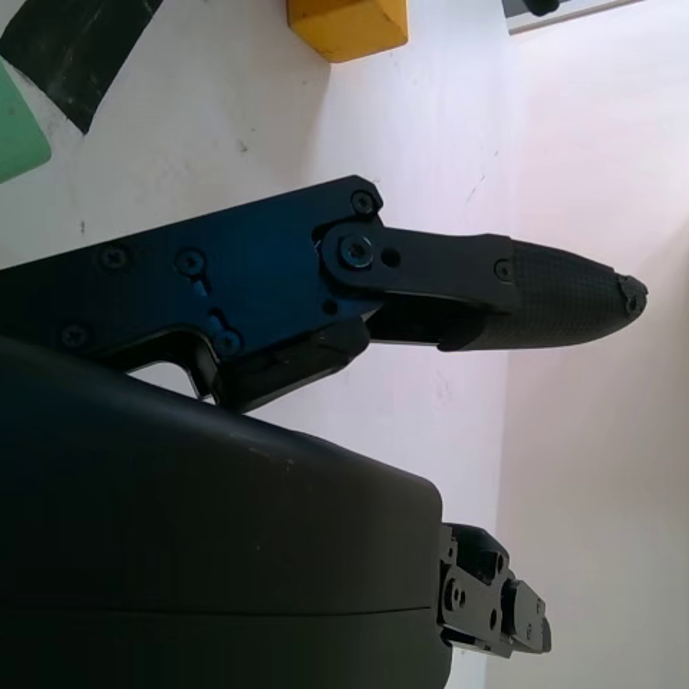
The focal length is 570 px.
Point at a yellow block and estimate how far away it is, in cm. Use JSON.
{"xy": [345, 25], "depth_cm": 26.4}
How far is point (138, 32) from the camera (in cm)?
18.8
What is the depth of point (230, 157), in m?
0.226
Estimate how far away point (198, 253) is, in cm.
8.1
